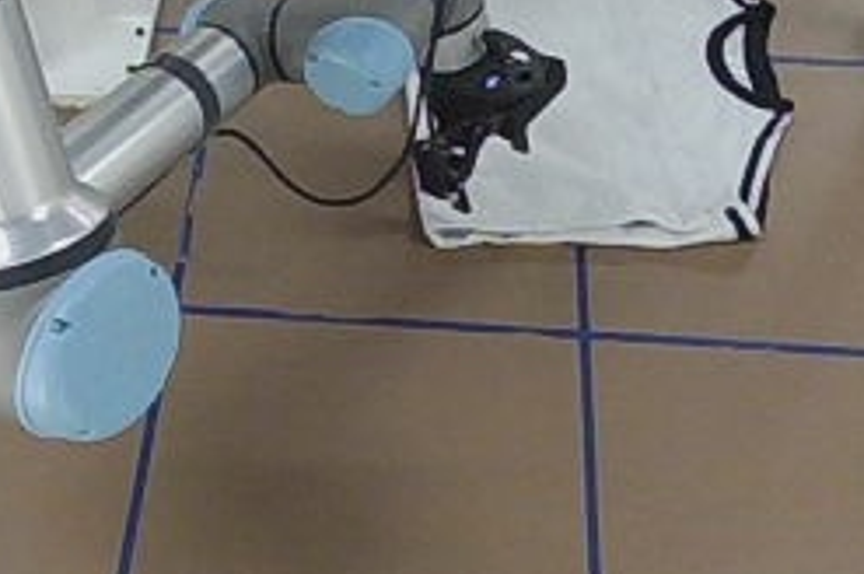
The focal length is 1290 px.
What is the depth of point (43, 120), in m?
0.724
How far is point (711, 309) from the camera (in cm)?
125.5
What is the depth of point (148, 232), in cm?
130.8
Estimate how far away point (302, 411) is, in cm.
118.3
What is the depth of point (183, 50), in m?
1.032
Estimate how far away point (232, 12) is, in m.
1.069
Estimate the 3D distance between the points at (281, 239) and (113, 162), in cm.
36.7
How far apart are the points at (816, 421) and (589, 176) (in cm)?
33.1
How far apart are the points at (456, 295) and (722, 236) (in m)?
0.279
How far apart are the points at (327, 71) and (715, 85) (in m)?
0.605
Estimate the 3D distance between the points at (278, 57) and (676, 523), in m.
0.522
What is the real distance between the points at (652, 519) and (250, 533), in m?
0.349
